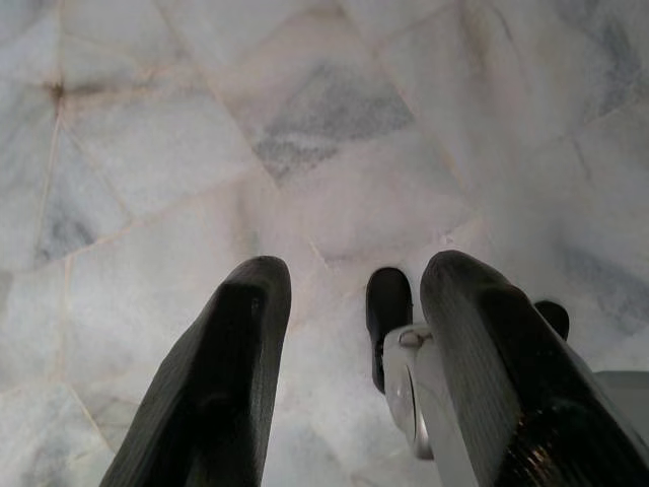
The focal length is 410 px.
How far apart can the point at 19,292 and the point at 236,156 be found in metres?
0.436

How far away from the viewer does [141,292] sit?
0.686 meters

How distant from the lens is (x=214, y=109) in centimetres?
68.7

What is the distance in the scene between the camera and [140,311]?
68.5 cm

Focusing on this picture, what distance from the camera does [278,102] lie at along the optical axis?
682 millimetres

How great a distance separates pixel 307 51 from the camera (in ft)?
2.236

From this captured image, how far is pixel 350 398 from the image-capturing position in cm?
66.3

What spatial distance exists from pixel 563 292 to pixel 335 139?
440 mm

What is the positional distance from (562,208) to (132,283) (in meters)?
0.713

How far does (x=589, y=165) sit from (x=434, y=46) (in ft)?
1.036

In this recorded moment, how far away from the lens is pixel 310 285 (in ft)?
2.199

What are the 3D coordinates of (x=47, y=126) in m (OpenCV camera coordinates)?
(-0.482, -0.198, 0.701)

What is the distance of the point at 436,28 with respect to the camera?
0.675 metres

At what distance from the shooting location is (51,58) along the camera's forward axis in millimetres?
705

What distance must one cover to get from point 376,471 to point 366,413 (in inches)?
3.76

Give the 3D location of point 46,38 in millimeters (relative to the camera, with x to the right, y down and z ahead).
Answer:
(-486, -352, 706)

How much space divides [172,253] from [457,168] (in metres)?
0.487

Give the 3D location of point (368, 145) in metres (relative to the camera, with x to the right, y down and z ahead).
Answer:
(0.066, -0.157, 0.672)
